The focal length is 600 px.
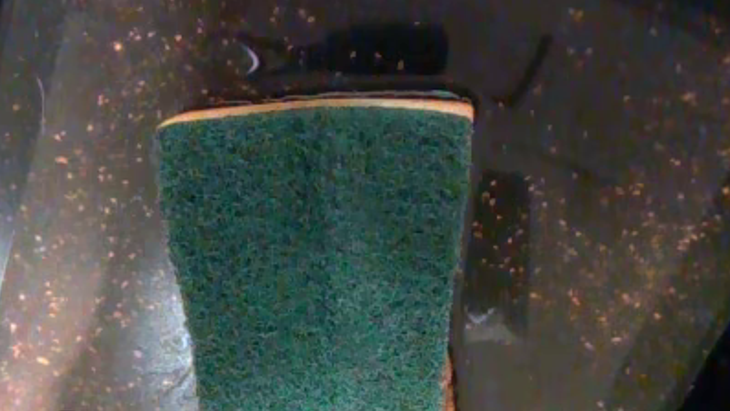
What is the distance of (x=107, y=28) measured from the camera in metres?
0.122

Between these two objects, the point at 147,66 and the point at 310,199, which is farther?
the point at 147,66

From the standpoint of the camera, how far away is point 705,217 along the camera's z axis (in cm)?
13.0

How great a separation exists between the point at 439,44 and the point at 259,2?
3.7 cm

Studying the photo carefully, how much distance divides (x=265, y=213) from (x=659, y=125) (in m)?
0.083

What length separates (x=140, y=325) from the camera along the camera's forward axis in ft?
0.444

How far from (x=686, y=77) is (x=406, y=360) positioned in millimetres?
80

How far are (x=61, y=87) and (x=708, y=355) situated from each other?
0.154 metres

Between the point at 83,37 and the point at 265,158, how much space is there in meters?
0.055

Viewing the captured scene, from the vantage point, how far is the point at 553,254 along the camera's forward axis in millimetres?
131

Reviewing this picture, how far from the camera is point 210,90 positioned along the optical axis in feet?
0.407

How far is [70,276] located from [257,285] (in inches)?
2.27

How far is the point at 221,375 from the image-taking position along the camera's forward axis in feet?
0.346

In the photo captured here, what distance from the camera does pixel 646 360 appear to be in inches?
5.37

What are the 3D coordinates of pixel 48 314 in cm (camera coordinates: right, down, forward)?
(-7.4, 2.6, 13.5)

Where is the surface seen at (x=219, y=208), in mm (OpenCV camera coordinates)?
(-25, 1, 99)

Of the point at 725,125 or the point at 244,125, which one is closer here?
the point at 244,125

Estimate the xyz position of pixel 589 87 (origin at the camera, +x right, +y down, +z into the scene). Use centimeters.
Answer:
(4.5, -2.4, 12.4)

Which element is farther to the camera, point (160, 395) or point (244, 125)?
point (160, 395)

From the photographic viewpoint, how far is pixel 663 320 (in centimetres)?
13.4

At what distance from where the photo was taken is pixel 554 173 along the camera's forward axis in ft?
0.419
